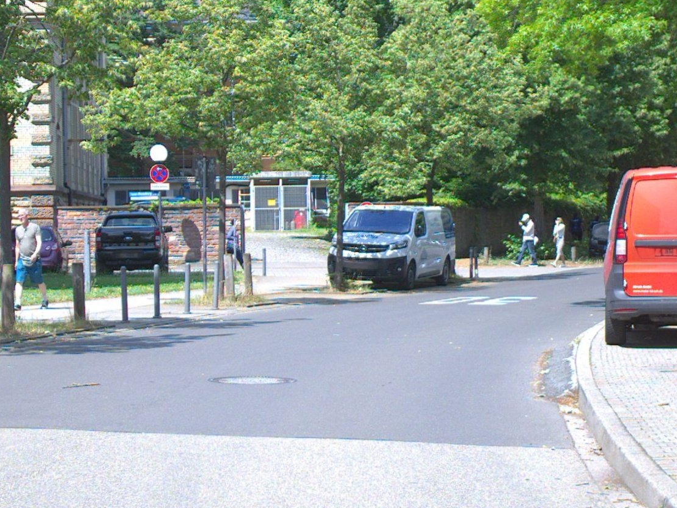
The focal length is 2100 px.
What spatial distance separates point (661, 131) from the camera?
76281 mm

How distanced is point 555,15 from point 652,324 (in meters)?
13.5

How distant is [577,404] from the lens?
16.2 meters

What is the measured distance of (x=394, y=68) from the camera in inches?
1781

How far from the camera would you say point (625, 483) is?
39.3 ft

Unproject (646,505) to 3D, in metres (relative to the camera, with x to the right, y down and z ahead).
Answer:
(1.60, 1.30, 11.01)

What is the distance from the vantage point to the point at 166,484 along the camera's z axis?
11.8 meters

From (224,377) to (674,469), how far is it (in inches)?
304

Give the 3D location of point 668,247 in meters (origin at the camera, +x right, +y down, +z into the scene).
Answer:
(3.22, -0.06, 20.62)

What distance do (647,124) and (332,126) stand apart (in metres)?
34.3

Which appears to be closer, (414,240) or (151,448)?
(151,448)

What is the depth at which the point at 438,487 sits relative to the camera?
1163 cm

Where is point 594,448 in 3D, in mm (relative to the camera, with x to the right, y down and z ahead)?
(1644, 1243, 13551)

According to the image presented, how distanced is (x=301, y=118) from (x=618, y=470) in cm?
2620

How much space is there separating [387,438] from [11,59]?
33.4ft

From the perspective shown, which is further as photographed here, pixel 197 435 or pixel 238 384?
pixel 238 384

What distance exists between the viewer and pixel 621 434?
13393mm

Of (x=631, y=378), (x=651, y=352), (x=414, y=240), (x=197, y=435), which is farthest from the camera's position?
(x=414, y=240)

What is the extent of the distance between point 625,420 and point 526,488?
2.41m

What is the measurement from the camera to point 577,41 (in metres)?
31.2

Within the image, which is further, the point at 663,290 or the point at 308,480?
the point at 663,290

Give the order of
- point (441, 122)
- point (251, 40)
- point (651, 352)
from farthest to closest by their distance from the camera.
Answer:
point (441, 122), point (251, 40), point (651, 352)

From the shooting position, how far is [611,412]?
1451 centimetres
